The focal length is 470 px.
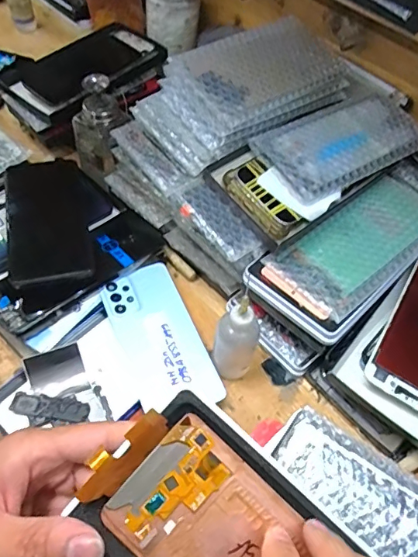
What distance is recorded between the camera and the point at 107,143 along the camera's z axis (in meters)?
0.508

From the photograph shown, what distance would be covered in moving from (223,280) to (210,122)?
0.487ft

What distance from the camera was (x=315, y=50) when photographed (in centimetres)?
45.5

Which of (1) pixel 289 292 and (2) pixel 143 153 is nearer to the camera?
(1) pixel 289 292

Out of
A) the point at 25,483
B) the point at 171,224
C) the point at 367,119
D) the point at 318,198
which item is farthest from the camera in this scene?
the point at 171,224

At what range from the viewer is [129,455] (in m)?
0.248

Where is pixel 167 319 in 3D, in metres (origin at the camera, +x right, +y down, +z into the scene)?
(-0.039, 0.038, 0.442)

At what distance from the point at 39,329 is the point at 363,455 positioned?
292 mm

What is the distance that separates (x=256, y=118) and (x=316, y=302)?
171mm

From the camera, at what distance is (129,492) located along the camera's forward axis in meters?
0.247

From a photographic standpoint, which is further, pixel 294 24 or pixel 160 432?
pixel 294 24

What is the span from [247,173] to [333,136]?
0.299 feet

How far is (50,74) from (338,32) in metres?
0.370

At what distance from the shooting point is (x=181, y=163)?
42.6cm

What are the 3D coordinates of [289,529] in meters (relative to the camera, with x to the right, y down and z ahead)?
(0.043, 0.135, 0.250)

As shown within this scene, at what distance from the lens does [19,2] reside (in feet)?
2.326

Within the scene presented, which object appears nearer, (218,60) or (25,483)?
(25,483)

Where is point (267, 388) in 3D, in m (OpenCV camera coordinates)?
(0.053, 0.100, 0.426)

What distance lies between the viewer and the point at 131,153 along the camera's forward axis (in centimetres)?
45.5

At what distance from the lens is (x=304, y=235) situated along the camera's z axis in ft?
1.386

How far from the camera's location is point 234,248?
15.68 inches

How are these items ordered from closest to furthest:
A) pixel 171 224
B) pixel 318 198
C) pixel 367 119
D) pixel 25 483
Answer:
pixel 25 483 → pixel 318 198 → pixel 367 119 → pixel 171 224

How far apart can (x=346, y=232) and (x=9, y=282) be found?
311mm
